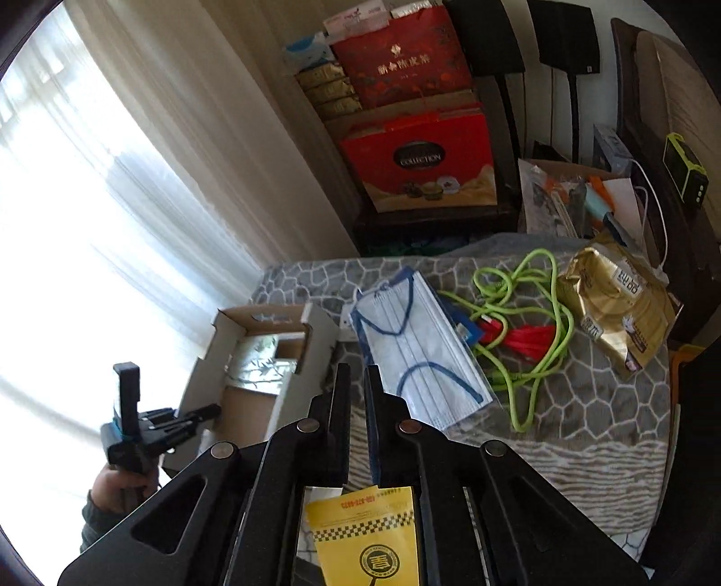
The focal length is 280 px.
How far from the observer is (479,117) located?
16.11 inches

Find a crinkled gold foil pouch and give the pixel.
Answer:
[618, 307]

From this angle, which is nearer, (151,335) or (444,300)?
(444,300)

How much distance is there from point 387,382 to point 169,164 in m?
0.43

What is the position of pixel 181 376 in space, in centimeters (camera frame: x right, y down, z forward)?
(-40.4, 17.9, 54.5)

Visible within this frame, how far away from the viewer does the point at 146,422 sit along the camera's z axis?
250mm

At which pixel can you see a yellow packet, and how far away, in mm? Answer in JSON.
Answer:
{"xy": [370, 537], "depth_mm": 184}

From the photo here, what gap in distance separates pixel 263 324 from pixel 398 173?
0.46 m

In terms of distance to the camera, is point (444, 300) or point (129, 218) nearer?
point (444, 300)

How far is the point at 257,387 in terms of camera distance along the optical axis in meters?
0.31

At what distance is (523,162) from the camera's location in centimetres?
51.5

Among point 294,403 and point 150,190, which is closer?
point 294,403

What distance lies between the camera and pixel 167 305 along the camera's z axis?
0.48m

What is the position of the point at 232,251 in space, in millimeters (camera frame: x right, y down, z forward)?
(-226, -91, 479)

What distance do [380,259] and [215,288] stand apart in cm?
38.7

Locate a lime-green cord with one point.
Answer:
(532, 325)

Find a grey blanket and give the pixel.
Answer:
[586,406]

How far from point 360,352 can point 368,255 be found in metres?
0.46

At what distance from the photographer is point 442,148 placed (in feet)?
1.64

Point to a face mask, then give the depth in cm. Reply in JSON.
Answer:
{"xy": [415, 352], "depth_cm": 25.8}

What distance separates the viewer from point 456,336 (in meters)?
0.24

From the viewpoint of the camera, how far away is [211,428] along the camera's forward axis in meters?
0.33
